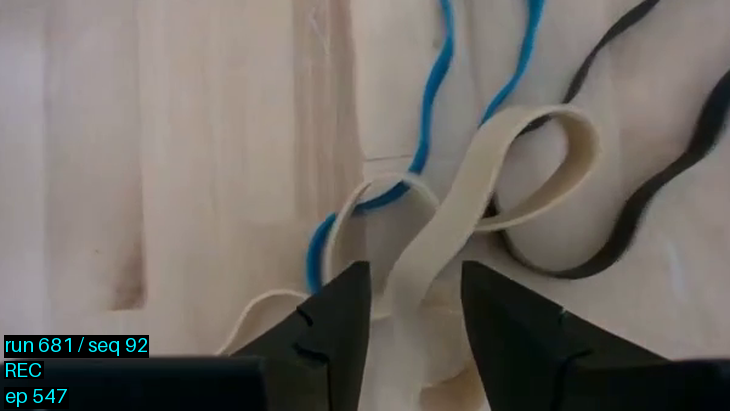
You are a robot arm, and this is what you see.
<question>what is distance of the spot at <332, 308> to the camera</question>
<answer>0.075 meters</answer>
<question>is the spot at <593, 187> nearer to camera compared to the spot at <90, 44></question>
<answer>Yes</answer>
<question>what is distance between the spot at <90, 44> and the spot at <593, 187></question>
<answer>0.210 meters</answer>
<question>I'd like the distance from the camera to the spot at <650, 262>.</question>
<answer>0.129 meters</answer>
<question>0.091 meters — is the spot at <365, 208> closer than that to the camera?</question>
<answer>No</answer>
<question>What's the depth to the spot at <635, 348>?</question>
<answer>0.060 meters</answer>
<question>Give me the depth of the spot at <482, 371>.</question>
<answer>0.089 meters</answer>
